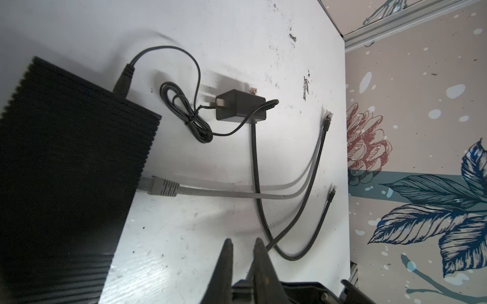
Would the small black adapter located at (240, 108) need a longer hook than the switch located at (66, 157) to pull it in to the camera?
Yes
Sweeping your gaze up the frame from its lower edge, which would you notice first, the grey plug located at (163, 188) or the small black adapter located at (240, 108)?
The grey plug
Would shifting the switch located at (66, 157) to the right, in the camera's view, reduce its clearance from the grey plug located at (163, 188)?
Yes
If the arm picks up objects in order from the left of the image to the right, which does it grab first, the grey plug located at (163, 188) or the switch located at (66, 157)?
The switch
